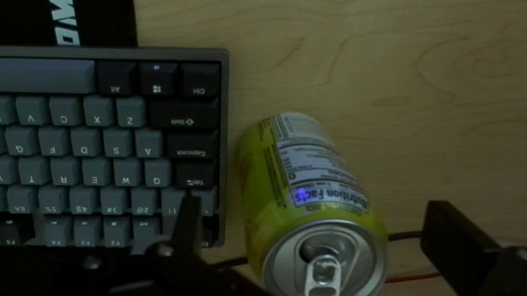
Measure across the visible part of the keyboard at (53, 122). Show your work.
Real size ≈ 13.0 cm
Endpoints: (52, 246), (55, 47)
Size in pixels = √((55 − 52)² + (246 − 47)²) = 199 px
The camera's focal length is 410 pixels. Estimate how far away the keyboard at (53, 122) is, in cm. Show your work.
Distance from the camera = focal length × real size / size in pixels = 410 × 13.0 / 199 = 26.8 cm
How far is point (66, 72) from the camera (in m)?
0.237
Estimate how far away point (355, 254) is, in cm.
18.3
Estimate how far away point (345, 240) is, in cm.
18.0
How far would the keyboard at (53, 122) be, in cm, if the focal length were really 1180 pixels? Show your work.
Distance from the camera = focal length × real size / size in pixels = 1180 × 13.0 / 199 = 77.1 cm
